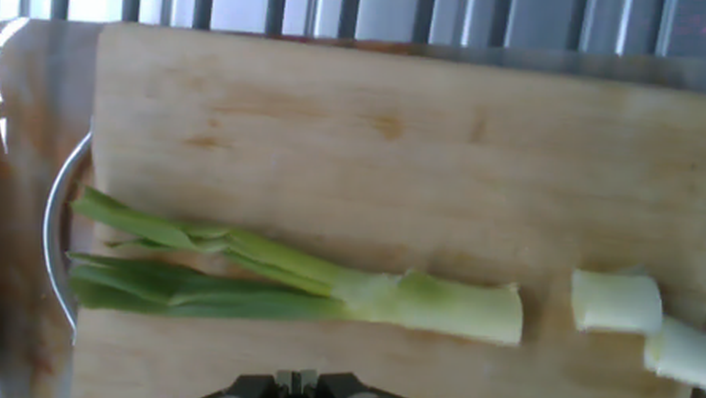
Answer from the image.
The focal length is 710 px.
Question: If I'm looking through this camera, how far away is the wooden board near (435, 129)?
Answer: Around 375 millimeters.

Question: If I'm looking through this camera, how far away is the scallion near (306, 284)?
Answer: Around 377 millimeters.

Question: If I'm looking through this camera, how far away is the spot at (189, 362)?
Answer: Around 401 millimeters.

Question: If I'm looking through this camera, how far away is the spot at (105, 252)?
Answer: Around 384 millimeters.

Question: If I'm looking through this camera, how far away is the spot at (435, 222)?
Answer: Around 383 millimeters.

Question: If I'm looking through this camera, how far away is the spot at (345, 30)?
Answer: Around 388 millimeters.

